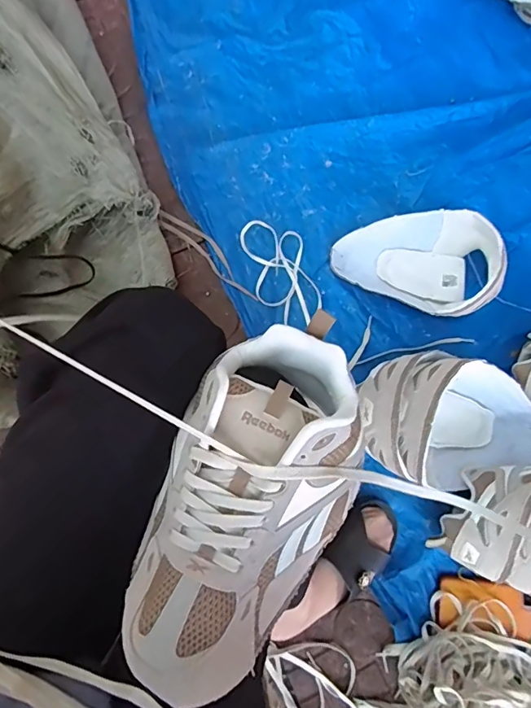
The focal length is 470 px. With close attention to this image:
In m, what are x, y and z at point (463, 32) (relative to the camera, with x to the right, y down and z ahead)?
(0.361, -0.584, 0.864)

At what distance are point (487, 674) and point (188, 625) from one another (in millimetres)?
507

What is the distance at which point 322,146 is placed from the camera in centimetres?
80.3

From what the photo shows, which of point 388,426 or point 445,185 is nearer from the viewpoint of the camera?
point 388,426

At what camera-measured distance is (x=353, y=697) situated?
25.69 inches

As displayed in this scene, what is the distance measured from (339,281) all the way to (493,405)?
29.1cm

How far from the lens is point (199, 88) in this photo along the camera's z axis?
81.6cm

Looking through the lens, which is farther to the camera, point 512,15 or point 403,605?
point 512,15

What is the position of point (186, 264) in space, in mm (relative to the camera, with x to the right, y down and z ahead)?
(-127, -143, 760)

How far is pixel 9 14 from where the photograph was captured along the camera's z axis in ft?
1.833

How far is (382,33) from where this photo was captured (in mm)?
854

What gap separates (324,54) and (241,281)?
45.0 cm

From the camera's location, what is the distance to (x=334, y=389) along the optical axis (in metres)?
0.354

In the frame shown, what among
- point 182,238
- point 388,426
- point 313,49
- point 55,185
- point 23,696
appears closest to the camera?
point 23,696

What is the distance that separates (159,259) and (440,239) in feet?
1.433

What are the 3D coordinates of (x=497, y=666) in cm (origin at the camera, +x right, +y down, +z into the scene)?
(29.7, 40.2, 60.9)

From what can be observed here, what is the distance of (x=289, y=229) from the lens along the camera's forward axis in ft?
2.570

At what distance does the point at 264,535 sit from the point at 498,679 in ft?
1.638

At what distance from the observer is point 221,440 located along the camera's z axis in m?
0.310

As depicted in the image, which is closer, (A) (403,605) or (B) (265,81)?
(A) (403,605)

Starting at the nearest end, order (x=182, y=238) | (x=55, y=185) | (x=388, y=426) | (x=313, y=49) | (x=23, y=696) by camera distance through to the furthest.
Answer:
(x=23, y=696) < (x=388, y=426) < (x=55, y=185) < (x=182, y=238) < (x=313, y=49)

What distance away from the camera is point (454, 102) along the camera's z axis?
833 millimetres

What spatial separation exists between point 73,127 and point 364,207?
0.453 m
